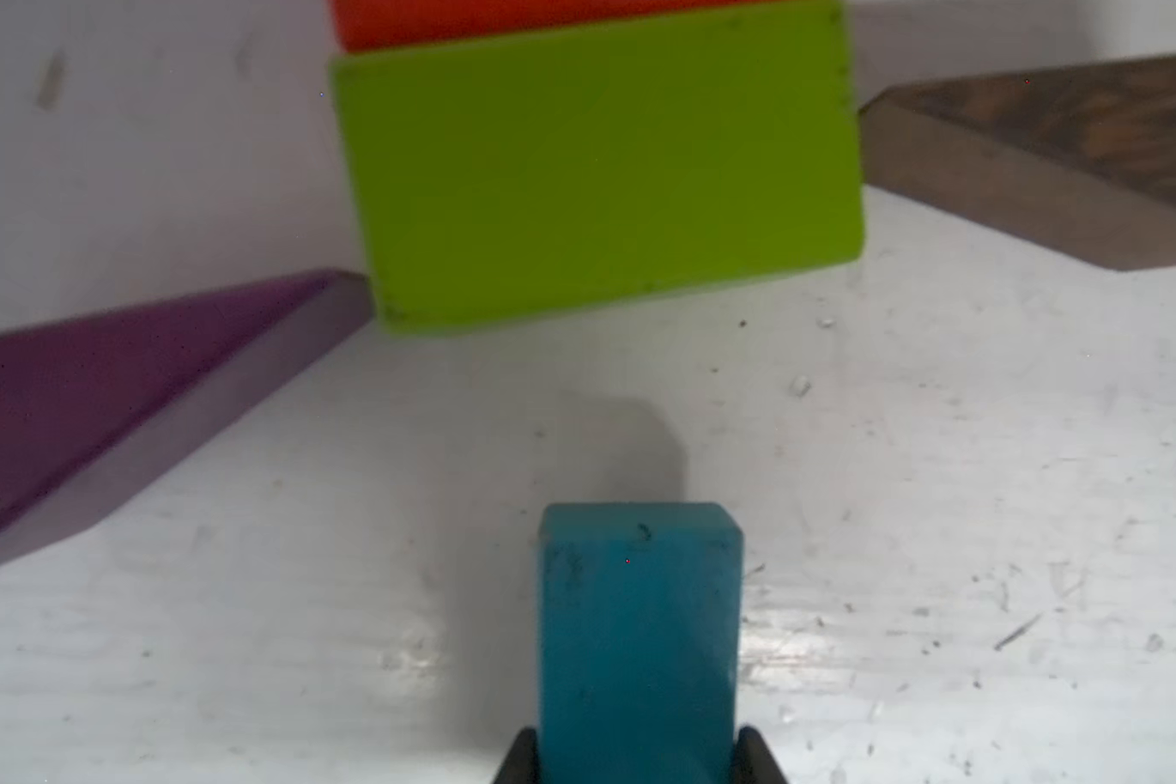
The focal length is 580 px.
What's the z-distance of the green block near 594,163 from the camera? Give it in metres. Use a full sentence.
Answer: Measured from the camera, the green block near 594,163 is 0.068m away.
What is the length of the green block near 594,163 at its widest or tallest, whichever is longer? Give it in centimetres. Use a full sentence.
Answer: The actual length of the green block near 594,163 is close to 6.0cm.
